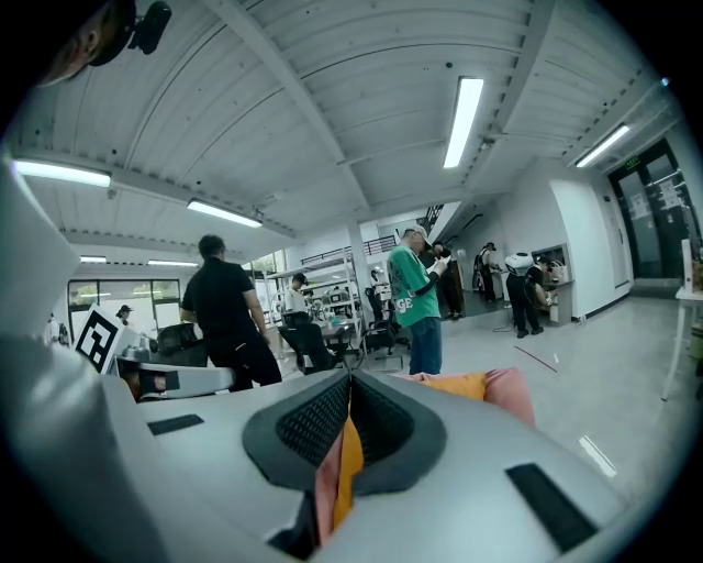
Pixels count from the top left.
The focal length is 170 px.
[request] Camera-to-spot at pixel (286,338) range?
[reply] The camera is separated from the spot at pixel (286,338) by 1.67 metres.
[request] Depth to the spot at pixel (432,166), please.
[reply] The scene depth at the spot at pixel (432,166) is 2.17 metres.
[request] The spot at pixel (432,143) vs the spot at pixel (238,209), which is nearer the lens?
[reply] Of the spot at pixel (432,143) and the spot at pixel (238,209), the one in front from the camera's view is the spot at pixel (432,143).
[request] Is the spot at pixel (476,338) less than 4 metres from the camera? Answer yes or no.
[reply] yes
